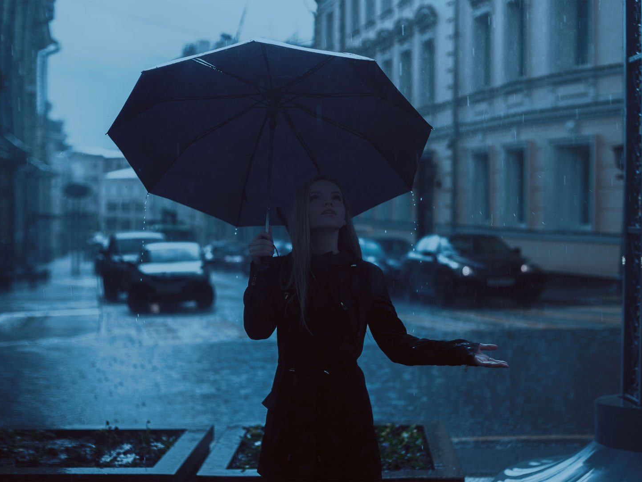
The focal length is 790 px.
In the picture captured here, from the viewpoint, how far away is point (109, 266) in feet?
57.8

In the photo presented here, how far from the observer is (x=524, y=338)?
1049 cm

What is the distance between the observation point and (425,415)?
627 centimetres

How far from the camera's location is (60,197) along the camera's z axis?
36104 millimetres

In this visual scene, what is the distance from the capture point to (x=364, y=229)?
26077 millimetres

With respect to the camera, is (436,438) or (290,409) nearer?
(290,409)

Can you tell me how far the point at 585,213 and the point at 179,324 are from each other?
11.0 meters

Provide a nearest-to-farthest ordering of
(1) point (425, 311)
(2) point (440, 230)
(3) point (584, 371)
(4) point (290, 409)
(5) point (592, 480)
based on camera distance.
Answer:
(4) point (290, 409) < (5) point (592, 480) < (3) point (584, 371) < (1) point (425, 311) < (2) point (440, 230)

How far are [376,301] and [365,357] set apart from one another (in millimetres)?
6669

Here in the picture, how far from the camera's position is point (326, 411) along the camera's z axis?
2475mm

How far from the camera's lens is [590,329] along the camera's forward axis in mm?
11415

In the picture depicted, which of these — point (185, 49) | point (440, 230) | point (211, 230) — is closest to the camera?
point (185, 49)

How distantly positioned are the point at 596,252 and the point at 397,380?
11783 millimetres

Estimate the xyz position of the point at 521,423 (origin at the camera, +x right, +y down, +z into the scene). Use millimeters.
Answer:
(1499, 1363, 5950)

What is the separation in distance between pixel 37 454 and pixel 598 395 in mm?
4881

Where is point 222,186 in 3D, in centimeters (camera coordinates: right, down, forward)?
(-38, -21, 303)

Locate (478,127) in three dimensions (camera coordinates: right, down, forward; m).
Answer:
(4.46, -3.21, 22.62)

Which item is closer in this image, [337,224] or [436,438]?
[337,224]

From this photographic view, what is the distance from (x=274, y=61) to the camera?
2724 millimetres

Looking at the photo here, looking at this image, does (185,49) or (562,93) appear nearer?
(185,49)

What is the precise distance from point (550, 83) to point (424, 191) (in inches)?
229

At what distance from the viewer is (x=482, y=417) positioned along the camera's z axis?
20.2 feet

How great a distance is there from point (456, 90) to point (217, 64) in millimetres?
21329
